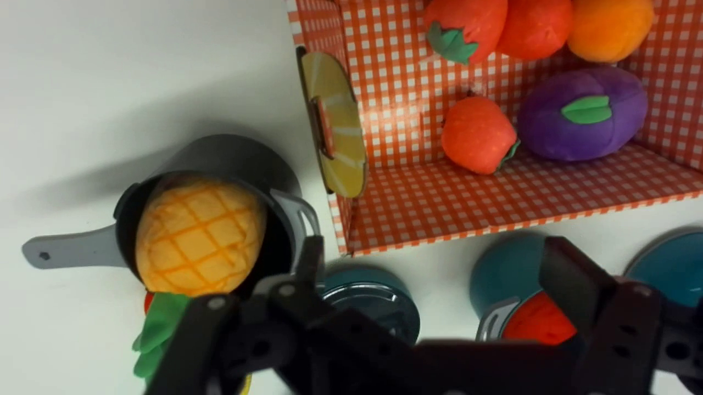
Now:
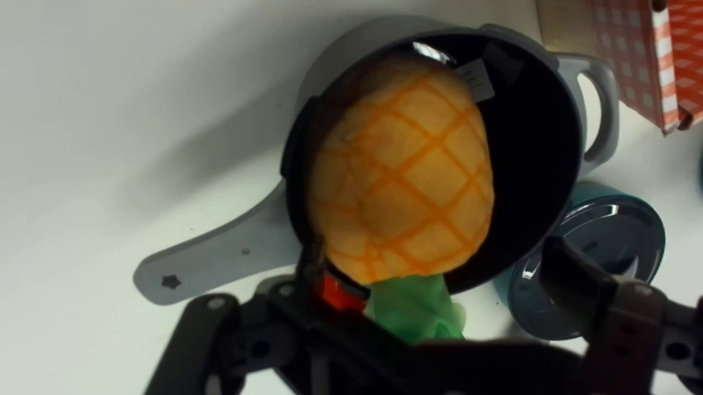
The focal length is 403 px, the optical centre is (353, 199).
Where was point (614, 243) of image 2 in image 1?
[379, 314]
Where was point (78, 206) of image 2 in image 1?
[15, 188]
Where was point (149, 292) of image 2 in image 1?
[30, 258]
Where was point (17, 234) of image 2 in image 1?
out of view
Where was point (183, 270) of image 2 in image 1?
[54, 251]
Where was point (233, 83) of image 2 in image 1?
[136, 141]
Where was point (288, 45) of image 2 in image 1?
[177, 128]
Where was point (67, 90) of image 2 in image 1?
[27, 119]
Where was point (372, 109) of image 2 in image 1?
[174, 197]
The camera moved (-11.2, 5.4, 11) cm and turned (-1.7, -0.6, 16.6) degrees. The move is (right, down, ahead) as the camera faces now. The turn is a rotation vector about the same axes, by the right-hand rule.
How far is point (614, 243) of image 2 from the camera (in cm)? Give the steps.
Same point in image 1: (379, 314)
Lens distortion: small
Corrected for the turn = (379, 314) rotated by (1.7, 0.6, -16.6) degrees = (413, 289)
Disparity in x = 413 - 614 = -201 px
Pixels from centre = 413 - 353 = 60 px
Depth = (focal length * move right - pixels from centre * move ahead) / disparity = (403 * (-11.2) - 60 * 11) / (-201) = (-4513.6 - 660) / (-201) = -5173.6 / (-201) = 25.7 cm
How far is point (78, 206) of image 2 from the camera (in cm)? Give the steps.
Same point in image 1: (15, 188)
Lens distortion: small
Corrected for the turn = (15, 188) rotated by (1.7, 0.6, -16.6) degrees = (32, 272)
Disparity in y = 272 - 206 = 66 px
Pixels from centre = 272 - 199 = 73 px
Depth = (focal length * move down - pixels from centre * move ahead) / disparity = (403 * 5.4 - 73 * 11) / 66 = (2176.2 - 803) / 66 = 1373.2 / 66 = 20.8 cm
